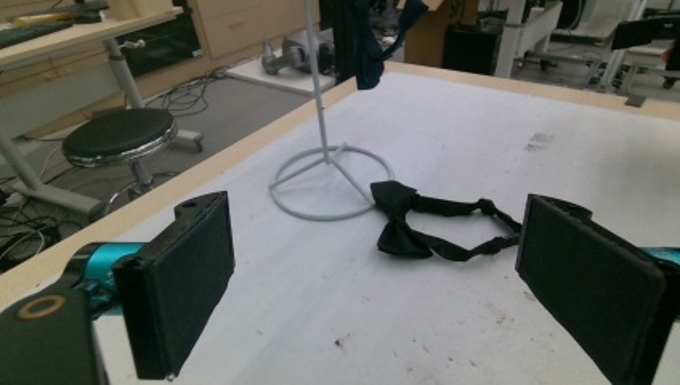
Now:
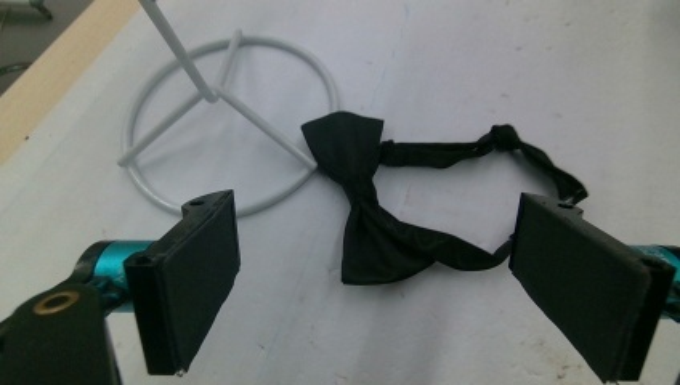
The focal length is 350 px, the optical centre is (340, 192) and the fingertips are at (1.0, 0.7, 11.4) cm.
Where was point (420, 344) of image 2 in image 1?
[416, 292]
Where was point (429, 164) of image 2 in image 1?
[440, 212]
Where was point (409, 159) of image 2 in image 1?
[428, 208]
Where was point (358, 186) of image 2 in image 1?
[395, 210]
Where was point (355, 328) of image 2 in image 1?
[379, 278]
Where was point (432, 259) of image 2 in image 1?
[431, 250]
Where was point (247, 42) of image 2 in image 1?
[348, 149]
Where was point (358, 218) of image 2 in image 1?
[392, 223]
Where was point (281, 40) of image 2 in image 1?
[368, 151]
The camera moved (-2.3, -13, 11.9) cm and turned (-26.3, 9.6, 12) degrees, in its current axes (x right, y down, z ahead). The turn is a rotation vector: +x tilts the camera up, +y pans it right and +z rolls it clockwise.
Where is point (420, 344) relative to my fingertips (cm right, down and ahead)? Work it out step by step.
Match in image 1: (416, 292)
Lens distortion: small
With the camera's turn undone = (416, 292) rotated by (26.3, -9.6, -12) degrees = (357, 117)
Parallax in y = 117 - 344 = -227 px
Pixels from centre = 117 - 192 = -75 px
Depth = (focal length * move down - pixels from centre * move ahead) / parallax = (350 * (-13) - (-75) * 11.9) / (-227) = (-4550 - (-892.5)) / (-227) = -3657.5 / (-227) = 16.1 cm
Right of the camera = (x - centre x) * depth / focal length = (420 - 340) * 16.1 / 350 = 3.7 cm
Down from the camera = (y - centre y) * depth / focal length = (344 - 192) * 16.1 / 350 = 7.0 cm
Offset = (right, down, depth) - fingertips = (3.7, 7.0, 16.1) - (1.0, 0.7, 11.4) = (2.7, 6.3, 4.7) cm
Between the fingers? no
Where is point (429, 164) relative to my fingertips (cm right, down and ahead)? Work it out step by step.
Match in image 1: (440, 212)
Lens distortion: small
With the camera's turn undone = (440, 212) rotated by (26.3, -9.6, -12) degrees = (369, 29)
Parallax in y = 29 - 164 = -135 px
Pixels from centre = 29 - 192 = -163 px
Depth = (focal length * move down - pixels from centre * move ahead) / parallax = (350 * (-13) - (-163) * 11.9) / (-135) = (-4550 - (-1939.7)) / (-135) = -2610.3 / (-135) = 19.3 cm
Right of the camera = (x - centre x) * depth / focal length = (429 - 340) * 19.3 / 350 = 4.9 cm
Down from the camera = (y - centre y) * depth / focal length = (164 - 192) * 19.3 / 350 = -1.5 cm
Offset = (right, down, depth) - fingertips = (4.9, -1.5, 19.3) - (1.0, 0.7, 11.4) = (3.9, -2.2, 7.9) cm
Between the fingers? no
